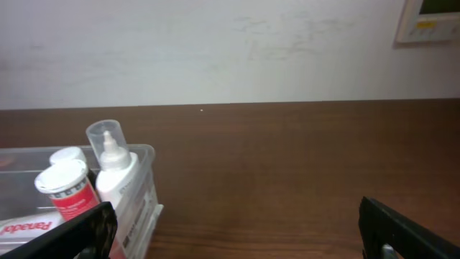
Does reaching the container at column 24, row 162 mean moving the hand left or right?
left
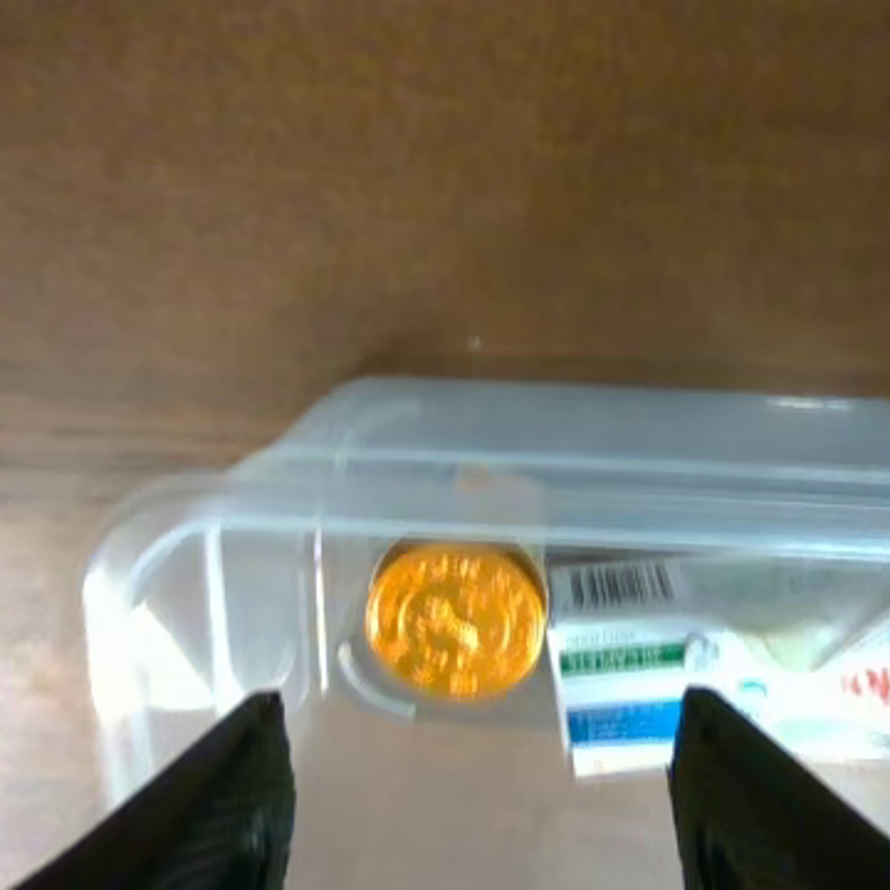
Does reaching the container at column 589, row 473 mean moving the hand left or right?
right
